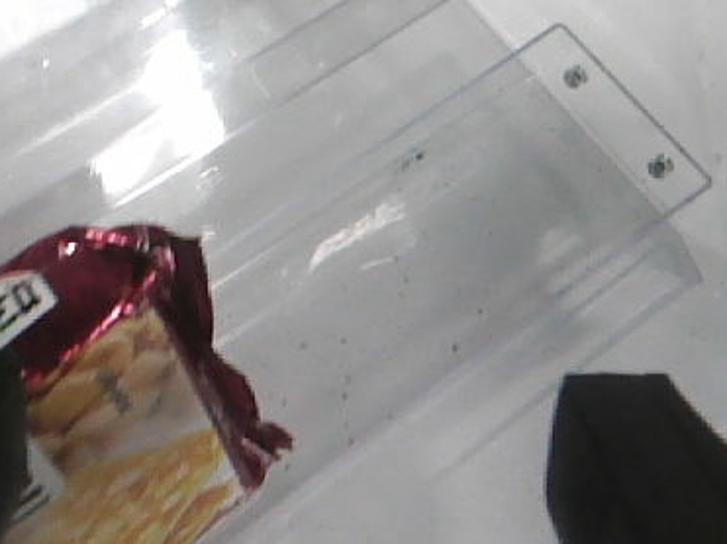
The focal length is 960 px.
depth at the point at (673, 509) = 9 cm
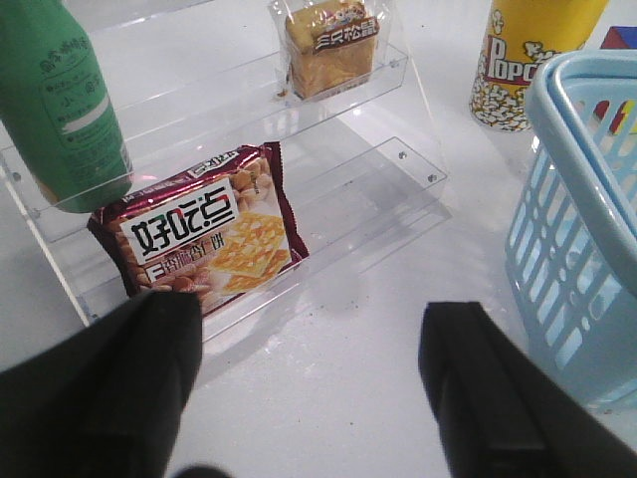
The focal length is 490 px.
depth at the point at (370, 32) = 42 cm
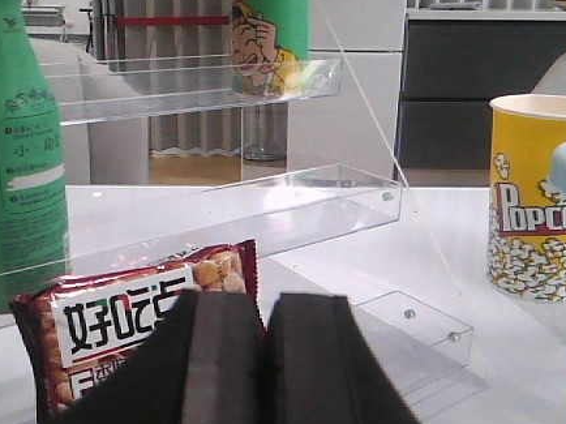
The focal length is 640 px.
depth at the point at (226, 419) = 8 cm
